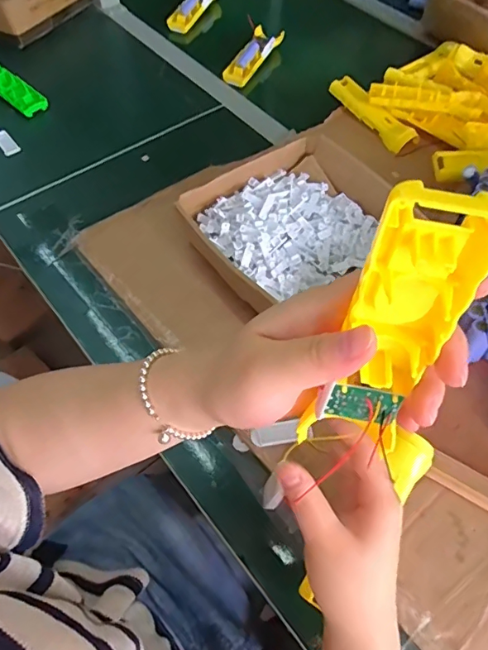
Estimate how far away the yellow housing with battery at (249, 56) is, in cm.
83.1
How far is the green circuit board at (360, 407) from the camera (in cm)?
23.4
